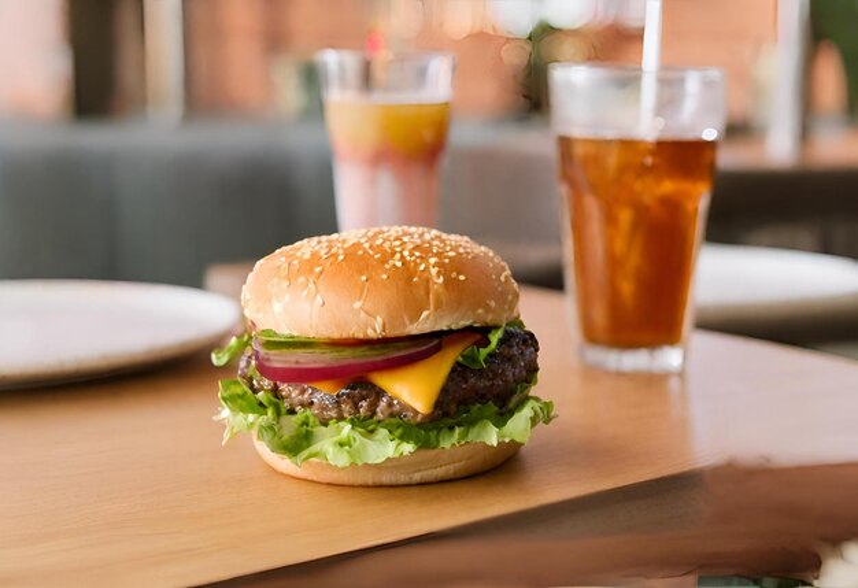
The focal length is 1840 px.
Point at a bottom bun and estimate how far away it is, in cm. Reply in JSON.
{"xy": [399, 468], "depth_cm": 68.4}
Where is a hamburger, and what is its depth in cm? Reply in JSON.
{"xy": [383, 361], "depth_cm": 69.7}
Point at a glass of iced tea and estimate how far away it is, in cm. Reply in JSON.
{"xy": [633, 203], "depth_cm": 88.9}
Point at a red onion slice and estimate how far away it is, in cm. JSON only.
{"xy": [341, 359], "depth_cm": 69.5}
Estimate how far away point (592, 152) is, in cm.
89.9
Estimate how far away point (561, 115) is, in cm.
91.1
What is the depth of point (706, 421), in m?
0.781
